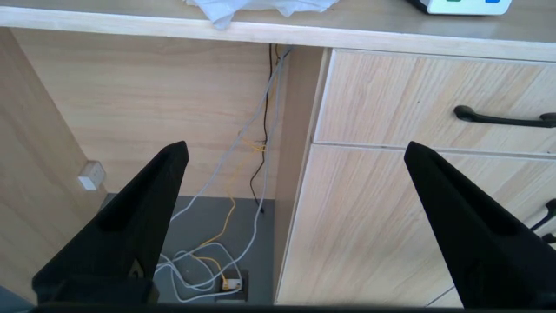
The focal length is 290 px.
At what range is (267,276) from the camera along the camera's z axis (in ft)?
3.376

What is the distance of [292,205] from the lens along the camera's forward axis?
474 mm

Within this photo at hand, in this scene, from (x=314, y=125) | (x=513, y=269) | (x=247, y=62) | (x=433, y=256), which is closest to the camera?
(x=513, y=269)

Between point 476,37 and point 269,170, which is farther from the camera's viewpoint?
point 269,170

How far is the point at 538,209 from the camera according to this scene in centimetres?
46.4

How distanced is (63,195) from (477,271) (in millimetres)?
1157

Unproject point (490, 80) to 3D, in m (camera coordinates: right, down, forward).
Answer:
(0.214, -0.083, 0.291)

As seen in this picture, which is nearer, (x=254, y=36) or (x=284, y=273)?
(x=254, y=36)

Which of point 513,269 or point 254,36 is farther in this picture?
point 254,36

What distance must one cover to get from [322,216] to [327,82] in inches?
10.00

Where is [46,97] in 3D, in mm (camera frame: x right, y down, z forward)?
(-702, -190, 840)

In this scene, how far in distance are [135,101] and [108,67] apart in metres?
0.120

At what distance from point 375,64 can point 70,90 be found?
0.935 m

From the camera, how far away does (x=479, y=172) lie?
1.303ft

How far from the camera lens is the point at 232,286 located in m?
1.001

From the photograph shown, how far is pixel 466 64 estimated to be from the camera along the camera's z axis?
0.279 m

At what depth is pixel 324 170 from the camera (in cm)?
39.2

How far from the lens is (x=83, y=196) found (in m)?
1.034

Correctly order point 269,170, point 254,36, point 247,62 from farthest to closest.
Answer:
point 269,170 → point 247,62 → point 254,36

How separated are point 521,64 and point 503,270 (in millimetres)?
299

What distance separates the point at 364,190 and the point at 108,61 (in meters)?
0.774

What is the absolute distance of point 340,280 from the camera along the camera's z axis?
0.681 m

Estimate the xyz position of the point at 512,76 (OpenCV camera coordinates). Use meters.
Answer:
(0.234, -0.086, 0.289)
